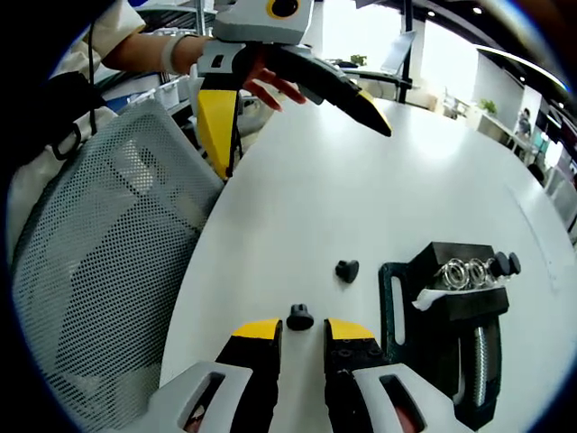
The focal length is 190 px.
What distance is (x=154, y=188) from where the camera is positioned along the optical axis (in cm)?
17.3

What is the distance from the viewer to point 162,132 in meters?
0.159

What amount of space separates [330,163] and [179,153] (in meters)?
0.197

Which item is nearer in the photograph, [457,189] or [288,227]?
[288,227]

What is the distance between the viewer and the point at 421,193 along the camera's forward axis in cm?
21.0

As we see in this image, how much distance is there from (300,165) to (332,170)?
43 millimetres

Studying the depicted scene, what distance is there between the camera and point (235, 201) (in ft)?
0.692

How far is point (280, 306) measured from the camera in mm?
139

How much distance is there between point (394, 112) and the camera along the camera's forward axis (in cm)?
43.4

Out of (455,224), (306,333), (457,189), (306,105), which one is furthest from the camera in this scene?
(306,105)

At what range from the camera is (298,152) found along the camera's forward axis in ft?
0.890

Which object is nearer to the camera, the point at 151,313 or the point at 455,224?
the point at 151,313

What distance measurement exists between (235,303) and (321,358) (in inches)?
3.10

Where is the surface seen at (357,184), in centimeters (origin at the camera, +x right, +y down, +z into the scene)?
(7.3, -5.3, 22.2)

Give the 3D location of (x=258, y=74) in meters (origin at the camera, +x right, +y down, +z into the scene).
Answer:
(-0.041, -0.163, 0.151)

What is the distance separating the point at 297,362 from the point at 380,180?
0.220 m

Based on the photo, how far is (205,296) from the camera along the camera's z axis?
143 millimetres

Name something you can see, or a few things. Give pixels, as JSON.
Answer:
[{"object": "mesh chair", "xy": [108, 225]}]
